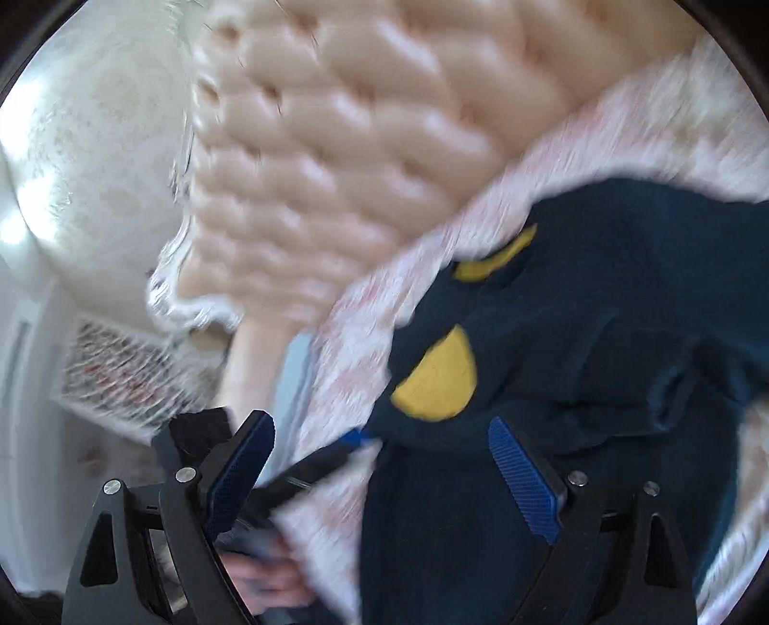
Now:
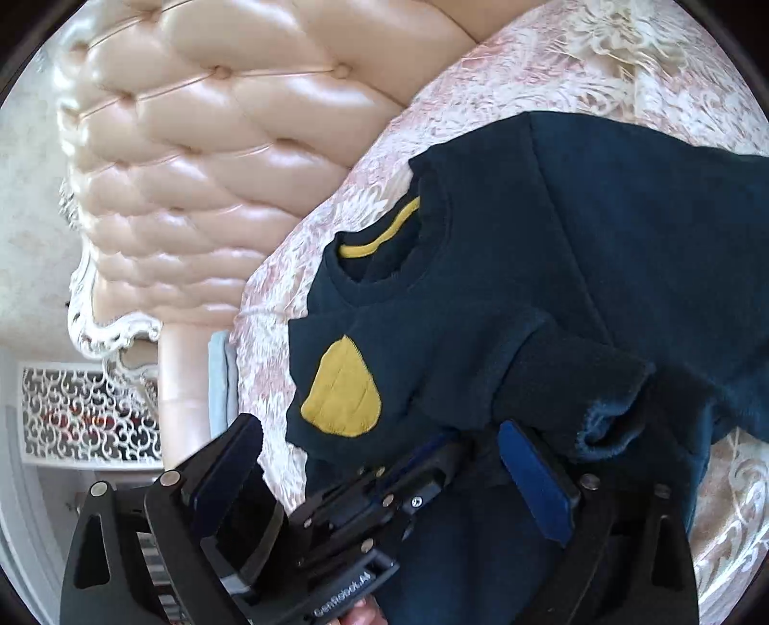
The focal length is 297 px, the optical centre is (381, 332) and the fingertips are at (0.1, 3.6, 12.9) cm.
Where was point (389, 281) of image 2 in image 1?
[497, 295]
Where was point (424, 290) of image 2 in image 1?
[525, 301]
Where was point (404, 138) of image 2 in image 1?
[517, 180]
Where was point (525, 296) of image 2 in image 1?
[609, 304]
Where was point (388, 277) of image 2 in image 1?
[497, 293]
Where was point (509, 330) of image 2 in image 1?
[594, 328]
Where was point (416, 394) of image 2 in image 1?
[507, 381]
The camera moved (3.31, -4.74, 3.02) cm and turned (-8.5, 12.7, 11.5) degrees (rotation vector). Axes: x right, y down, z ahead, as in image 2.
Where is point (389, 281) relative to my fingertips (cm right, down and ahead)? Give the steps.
Match in image 1: (497, 295)
Lens distortion: too large to triangulate
Estimated depth ≈ 19.2 cm
Right of the camera = (x − centre x) × depth / focal length = (389 − 381) × 19.2 / 297 = 0.5 cm
Down from the camera = (y − centre y) × depth / focal length = (281 − 332) × 19.2 / 297 = -3.3 cm
From the fingertips = (right, down, depth) − fingertips = (0.5, -3.3, 19.2) − (0.1, 3.6, 12.9) = (0.4, -6.9, 6.3) cm
Between the fingers? no
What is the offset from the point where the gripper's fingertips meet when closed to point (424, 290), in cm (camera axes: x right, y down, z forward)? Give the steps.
Match in image 1: (525, 301)
Lens distortion: too large to triangulate
Estimated depth ≈ 16.6 cm
Right of the camera = (x − centre x) × depth / focal length = (424 − 381) × 16.6 / 297 = 2.4 cm
Down from the camera = (y − centre y) × depth / focal length = (290 − 332) × 16.6 / 297 = -2.3 cm
From the fingertips = (right, down, depth) − fingertips = (2.4, -2.3, 16.6) − (0.1, 3.6, 12.9) = (2.3, -5.9, 3.7) cm
Between the fingers? no
